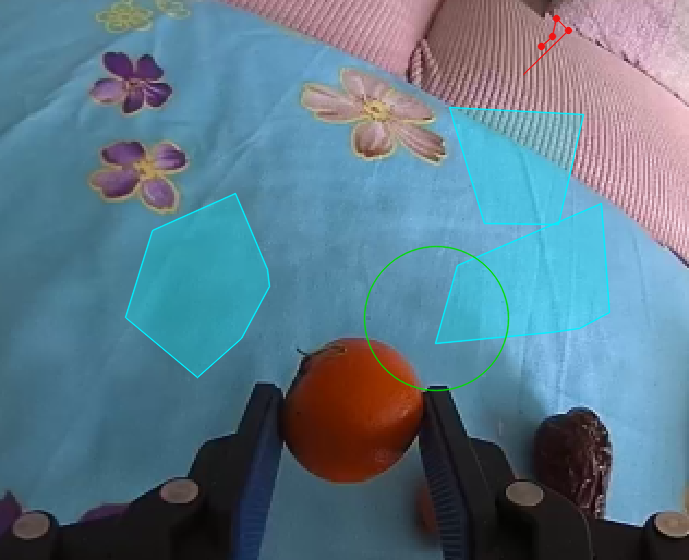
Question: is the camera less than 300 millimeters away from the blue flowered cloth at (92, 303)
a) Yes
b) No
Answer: a)

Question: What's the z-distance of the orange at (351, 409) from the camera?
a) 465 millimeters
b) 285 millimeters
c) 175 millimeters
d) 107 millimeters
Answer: d)

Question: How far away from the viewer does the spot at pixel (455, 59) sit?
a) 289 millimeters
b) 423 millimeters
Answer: b)

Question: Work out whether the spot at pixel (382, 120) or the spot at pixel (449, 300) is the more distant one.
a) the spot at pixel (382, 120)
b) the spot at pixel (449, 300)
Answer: a)

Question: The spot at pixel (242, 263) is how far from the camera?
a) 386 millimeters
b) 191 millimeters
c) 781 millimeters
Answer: b)

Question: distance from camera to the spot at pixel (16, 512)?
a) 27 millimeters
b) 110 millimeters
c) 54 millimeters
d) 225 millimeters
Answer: b)

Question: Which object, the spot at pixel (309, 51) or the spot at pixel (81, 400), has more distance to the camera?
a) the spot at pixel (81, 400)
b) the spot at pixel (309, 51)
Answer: b)

